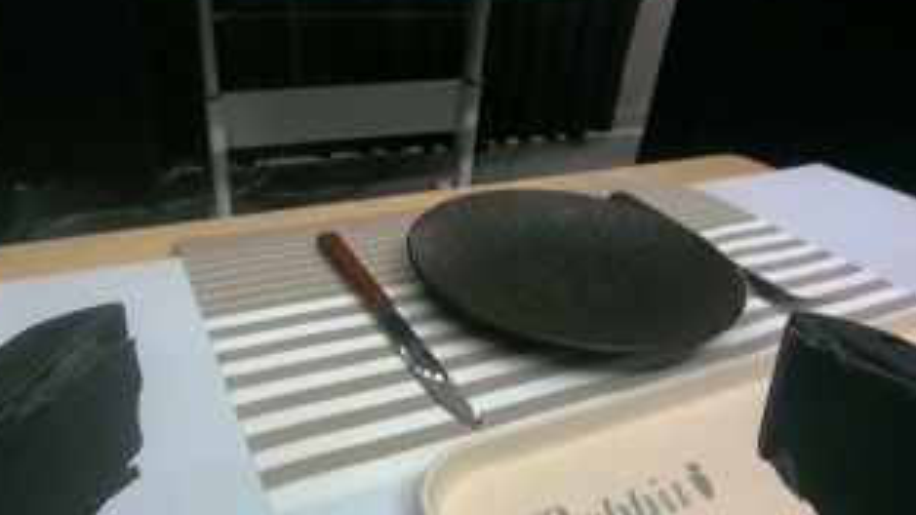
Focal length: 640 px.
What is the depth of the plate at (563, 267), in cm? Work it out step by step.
Physical size ≈ 20.4 cm
Edges: (407, 242), (744, 298)
Apparent size = √((744 - 407)² + (298 - 242)²) = 342 px
Depth = focal length · physical size / apparent size = 640 · 20.4 / 342 = 38.2 cm
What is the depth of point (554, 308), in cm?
37.6
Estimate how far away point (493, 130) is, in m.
2.515
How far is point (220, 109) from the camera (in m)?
1.666
